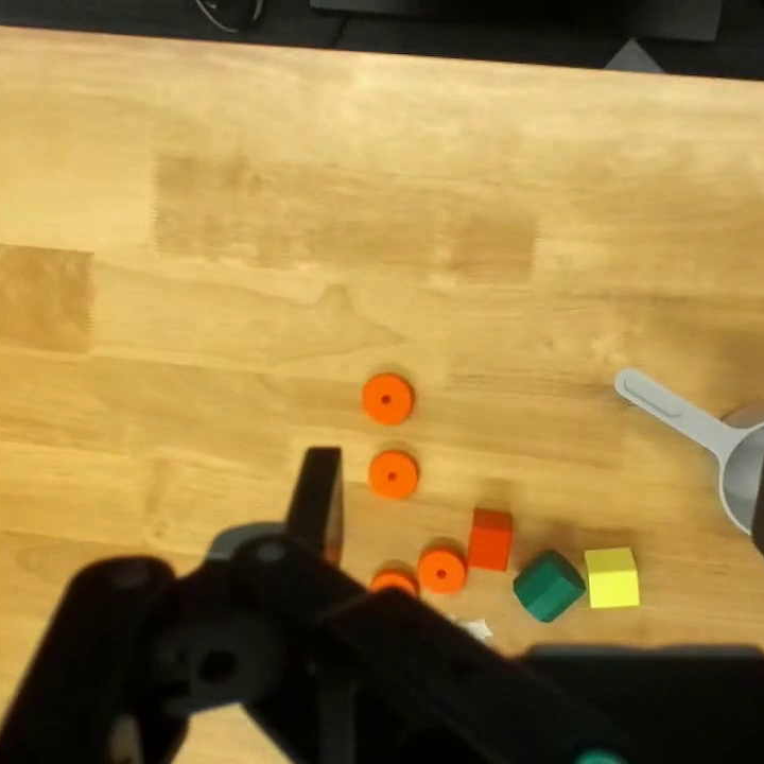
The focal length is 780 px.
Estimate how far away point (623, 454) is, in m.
0.562
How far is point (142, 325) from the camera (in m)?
0.576
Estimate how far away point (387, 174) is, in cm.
53.3
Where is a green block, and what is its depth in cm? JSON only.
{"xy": [549, 587], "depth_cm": 54.9}
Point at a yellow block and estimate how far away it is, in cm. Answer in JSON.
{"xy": [612, 577], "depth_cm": 55.3}
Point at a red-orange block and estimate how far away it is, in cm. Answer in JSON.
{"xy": [490, 540], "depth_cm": 55.3}
